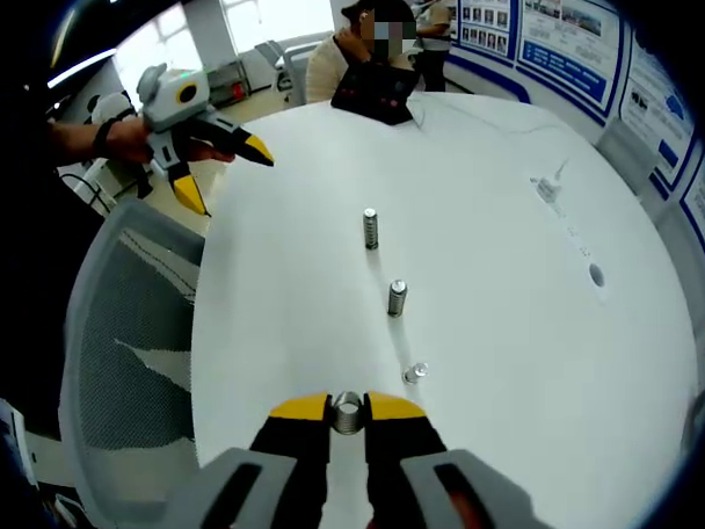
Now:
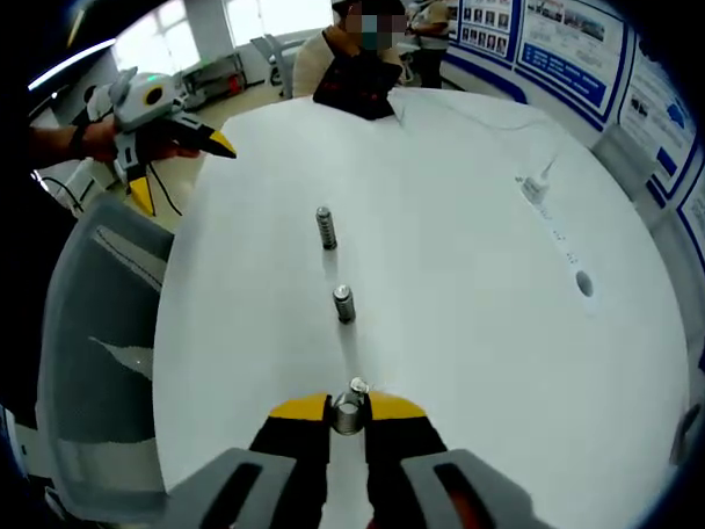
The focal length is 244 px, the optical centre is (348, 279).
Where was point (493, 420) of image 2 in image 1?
[525, 403]
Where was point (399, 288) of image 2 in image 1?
[437, 284]
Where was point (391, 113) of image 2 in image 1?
[410, 118]
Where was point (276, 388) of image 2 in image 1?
[326, 384]
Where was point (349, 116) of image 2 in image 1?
[369, 121]
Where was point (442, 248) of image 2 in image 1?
[471, 247]
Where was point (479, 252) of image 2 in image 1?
[504, 250]
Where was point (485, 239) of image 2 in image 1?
[508, 238]
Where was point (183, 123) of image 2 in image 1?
[217, 125]
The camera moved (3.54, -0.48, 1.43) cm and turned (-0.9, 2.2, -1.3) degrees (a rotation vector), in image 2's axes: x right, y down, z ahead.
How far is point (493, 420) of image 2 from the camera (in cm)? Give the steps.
In image 1: (525, 403)
Lens distortion: too large to triangulate
Depth by eye: about 17.3 cm
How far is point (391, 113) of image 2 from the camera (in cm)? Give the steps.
In image 1: (410, 118)
Lens distortion: too large to triangulate
Depth by eye: about 43.9 cm
